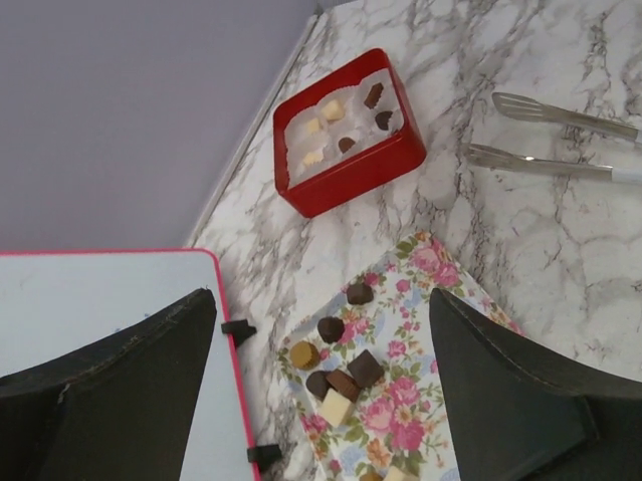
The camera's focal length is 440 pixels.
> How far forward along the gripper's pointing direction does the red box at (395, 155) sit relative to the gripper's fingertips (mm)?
321 mm
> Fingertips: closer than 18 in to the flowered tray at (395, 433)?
yes
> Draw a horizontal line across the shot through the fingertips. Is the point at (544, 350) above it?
no
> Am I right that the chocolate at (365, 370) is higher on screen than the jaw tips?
no
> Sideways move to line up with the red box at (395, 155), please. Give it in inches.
right 2.8 in
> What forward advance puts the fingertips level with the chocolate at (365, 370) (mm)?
90 mm
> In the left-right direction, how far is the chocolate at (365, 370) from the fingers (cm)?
right 3.0 cm
